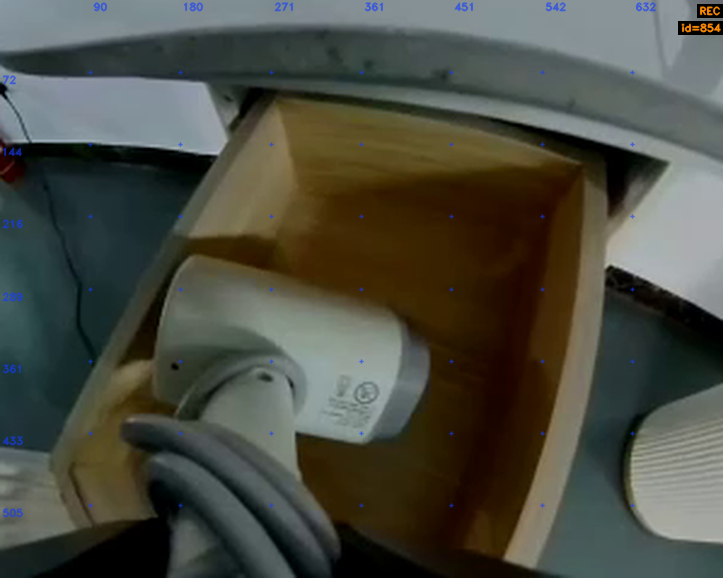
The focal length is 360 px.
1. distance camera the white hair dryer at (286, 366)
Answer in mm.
126mm
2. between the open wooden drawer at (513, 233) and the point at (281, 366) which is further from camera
The open wooden drawer at (513, 233)
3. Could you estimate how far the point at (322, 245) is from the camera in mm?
301mm
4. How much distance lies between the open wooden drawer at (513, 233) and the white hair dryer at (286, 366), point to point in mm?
227mm
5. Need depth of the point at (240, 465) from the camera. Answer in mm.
75mm
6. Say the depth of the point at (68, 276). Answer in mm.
999mm
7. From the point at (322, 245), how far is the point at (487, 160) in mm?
136mm
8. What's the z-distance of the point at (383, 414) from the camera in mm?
143mm
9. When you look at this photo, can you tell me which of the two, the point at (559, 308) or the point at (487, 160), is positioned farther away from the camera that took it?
The point at (487, 160)
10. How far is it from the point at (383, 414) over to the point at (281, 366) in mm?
47mm
